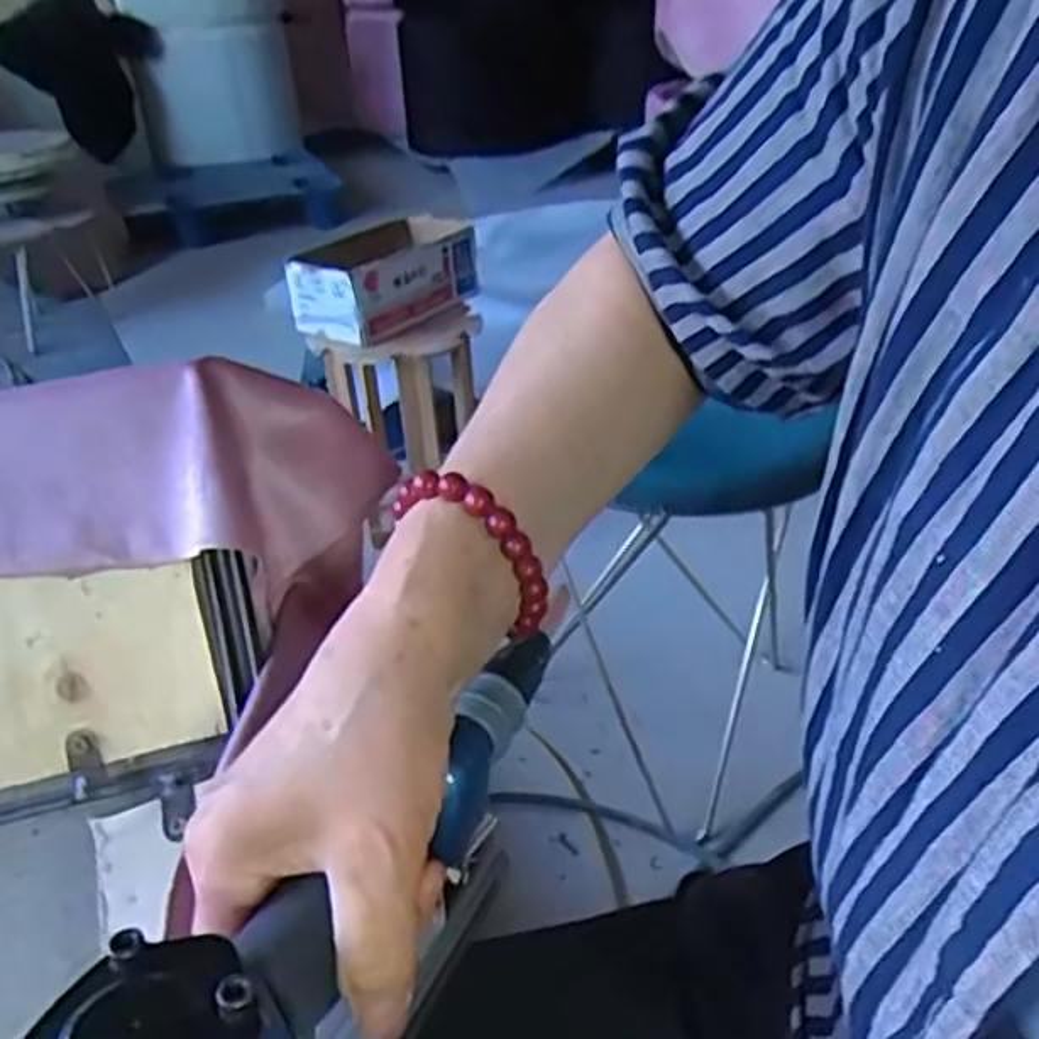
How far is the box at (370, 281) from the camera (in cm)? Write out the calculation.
Edges: (292, 314), (475, 248)
Physical span ≈ 27.1 cm
Apparent span = √((475 − 292)² + (314 − 248)²) = 195 px
Focal length ≈ 950 px
Distance = focal length × physical span ÷ apparent span = 950 × 27.1 ÷ 195 = 132.0 cm
